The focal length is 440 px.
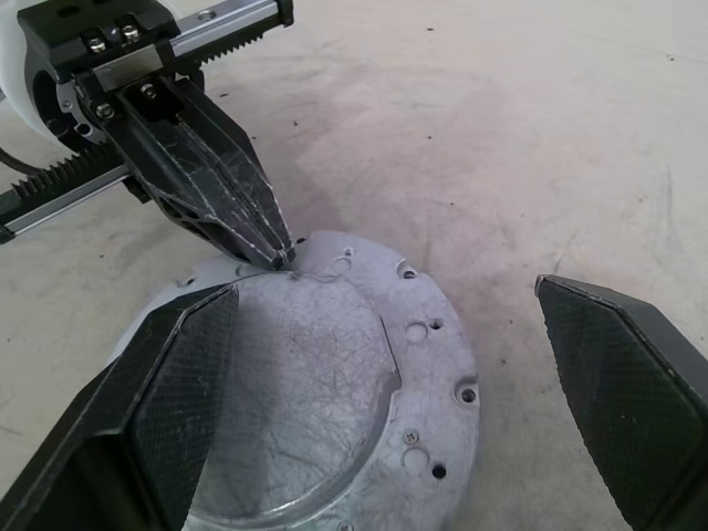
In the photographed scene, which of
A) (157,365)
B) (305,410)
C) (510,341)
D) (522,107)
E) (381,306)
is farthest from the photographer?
(522,107)

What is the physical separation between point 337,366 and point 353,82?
0.196m

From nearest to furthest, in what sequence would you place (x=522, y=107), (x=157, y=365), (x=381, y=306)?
1. (x=157, y=365)
2. (x=381, y=306)
3. (x=522, y=107)

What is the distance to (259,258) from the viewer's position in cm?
11.6

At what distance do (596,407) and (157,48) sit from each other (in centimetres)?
13.6

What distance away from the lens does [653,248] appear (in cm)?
14.5

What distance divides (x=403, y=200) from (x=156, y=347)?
0.130 meters

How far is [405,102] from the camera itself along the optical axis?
225mm

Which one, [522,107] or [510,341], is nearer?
[510,341]

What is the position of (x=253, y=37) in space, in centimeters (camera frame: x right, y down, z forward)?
(-3.1, -7.3, 14.0)

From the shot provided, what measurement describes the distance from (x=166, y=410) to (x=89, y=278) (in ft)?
0.457

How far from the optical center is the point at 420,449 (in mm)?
84

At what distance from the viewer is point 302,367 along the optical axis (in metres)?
0.098

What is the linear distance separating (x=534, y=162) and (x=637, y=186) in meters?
0.038

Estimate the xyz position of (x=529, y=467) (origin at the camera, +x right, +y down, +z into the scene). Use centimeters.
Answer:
(4.4, 5.0, 10.7)

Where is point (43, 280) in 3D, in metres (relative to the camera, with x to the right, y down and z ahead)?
(-0.128, 0.007, 0.182)

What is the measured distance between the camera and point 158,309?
0.080 meters

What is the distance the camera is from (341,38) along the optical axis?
285 mm

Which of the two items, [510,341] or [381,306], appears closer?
[381,306]

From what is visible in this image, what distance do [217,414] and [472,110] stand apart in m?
0.183

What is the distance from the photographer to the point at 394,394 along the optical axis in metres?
0.094

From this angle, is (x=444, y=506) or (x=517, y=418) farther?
(x=517, y=418)

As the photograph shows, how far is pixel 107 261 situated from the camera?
182 millimetres
